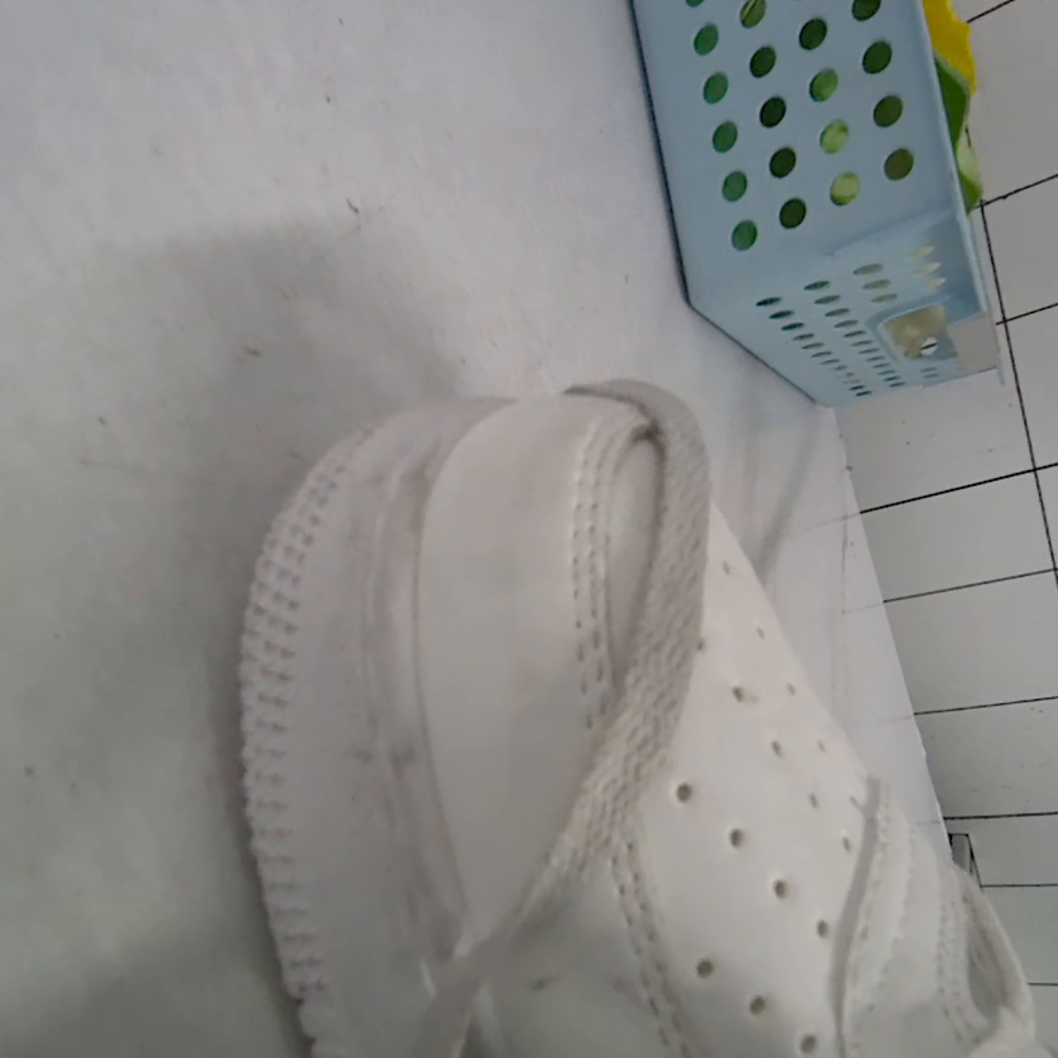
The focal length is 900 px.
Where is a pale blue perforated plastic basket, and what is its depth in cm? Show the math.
Pixel: (798, 109)
Opposite edges: (657, 130), (934, 67)
Apparent size = sqrt((934 - 657)^2 + (130 - 67)^2) = 284 px
Physical size: about 7.9 cm
Depth = focal length * physical size / apparent size = 900 * 7.9 / 284 = 25.0 cm
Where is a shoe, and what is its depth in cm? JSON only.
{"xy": [567, 801], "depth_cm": 8.9}
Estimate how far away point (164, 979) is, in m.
0.095
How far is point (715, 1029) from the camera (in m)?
0.090
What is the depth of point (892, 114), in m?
0.248
